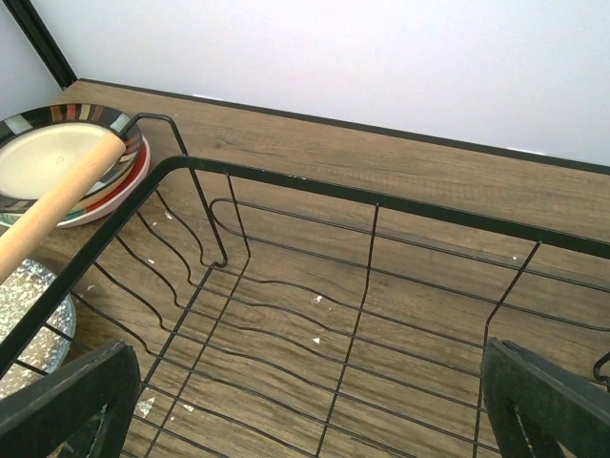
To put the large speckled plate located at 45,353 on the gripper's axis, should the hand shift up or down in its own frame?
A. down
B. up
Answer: A
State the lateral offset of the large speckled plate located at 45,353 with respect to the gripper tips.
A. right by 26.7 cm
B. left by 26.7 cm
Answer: B
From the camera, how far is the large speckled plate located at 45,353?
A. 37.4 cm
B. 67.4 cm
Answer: A
